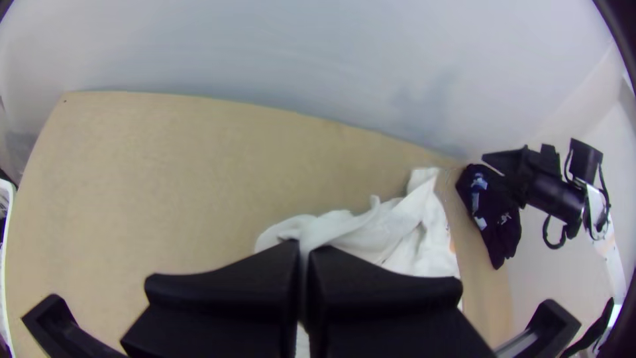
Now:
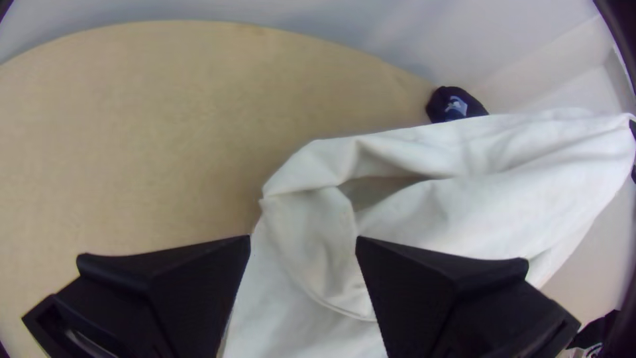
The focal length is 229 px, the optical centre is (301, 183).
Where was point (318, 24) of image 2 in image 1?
[378, 121]
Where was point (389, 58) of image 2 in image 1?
[428, 143]
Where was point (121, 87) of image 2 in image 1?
[249, 158]
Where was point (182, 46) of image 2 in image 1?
[290, 135]
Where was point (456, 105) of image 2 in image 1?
[479, 181]
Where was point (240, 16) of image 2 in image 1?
[324, 112]
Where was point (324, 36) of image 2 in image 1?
[381, 129]
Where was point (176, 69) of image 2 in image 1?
[288, 154]
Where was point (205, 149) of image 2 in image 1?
[311, 212]
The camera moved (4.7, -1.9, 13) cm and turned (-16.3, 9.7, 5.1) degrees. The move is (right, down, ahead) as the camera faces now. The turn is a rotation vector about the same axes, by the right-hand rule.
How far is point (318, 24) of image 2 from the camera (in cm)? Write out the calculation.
In image 1: (378, 121)
Lens distortion: too large to triangulate
Depth by eye ≈ 32.8 cm
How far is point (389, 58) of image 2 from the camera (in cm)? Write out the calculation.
In image 1: (428, 143)
Lens distortion: too large to triangulate
Depth by eye ≈ 46.1 cm
